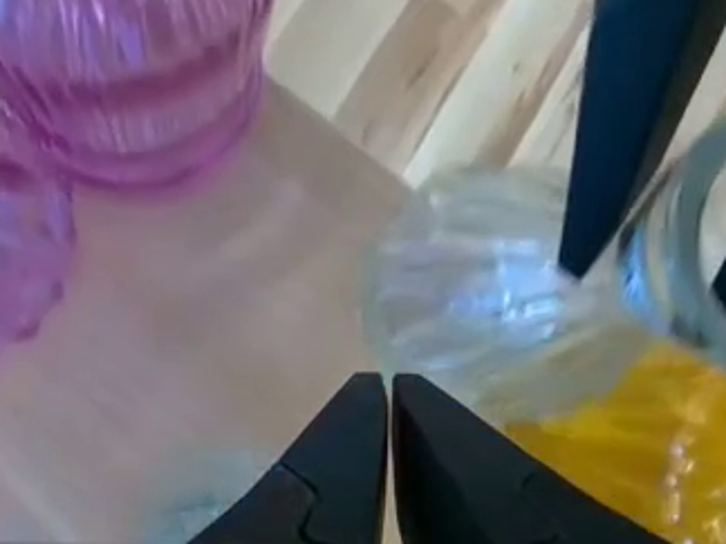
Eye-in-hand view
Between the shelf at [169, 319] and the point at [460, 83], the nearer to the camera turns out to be the shelf at [169, 319].
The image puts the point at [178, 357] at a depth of 190 millimetres.
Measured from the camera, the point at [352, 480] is 70 millimetres away.
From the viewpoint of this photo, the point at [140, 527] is 183 millimetres away.
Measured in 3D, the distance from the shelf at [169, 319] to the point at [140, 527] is 54 millimetres.
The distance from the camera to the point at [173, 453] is 187 millimetres.
